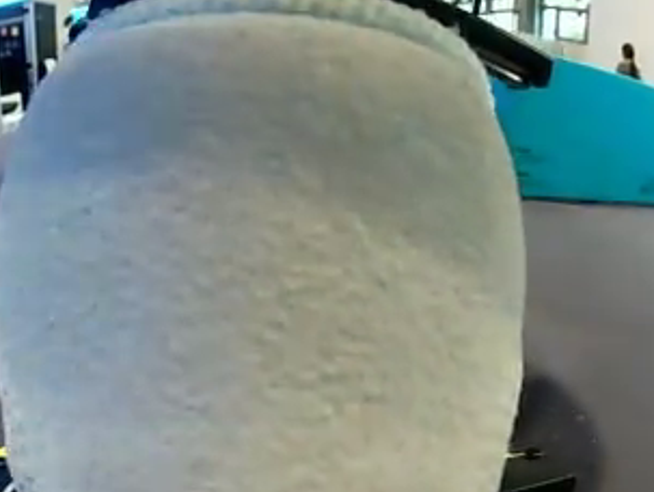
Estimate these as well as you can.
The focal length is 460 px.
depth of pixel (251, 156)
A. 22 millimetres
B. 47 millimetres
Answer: B.
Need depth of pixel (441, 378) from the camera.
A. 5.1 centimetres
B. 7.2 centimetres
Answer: A.
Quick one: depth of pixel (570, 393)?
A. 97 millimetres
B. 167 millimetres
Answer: B.
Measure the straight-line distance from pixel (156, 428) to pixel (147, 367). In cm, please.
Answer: 0.7 centimetres
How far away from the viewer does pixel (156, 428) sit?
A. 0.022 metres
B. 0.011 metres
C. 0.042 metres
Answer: C.
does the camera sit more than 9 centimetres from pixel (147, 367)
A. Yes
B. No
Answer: B.
